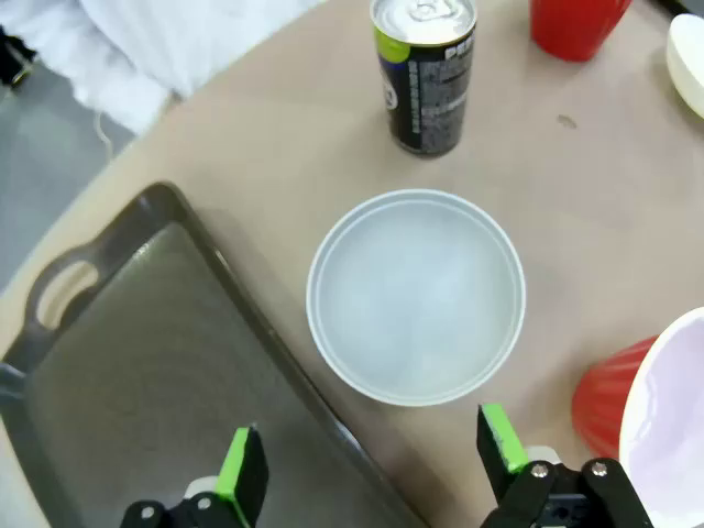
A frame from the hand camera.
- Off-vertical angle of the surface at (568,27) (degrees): 6
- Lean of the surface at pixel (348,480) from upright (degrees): 89
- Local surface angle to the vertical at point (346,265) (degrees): 33
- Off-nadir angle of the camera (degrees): 16
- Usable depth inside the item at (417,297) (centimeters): 4.7
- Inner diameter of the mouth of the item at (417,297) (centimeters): 10.4
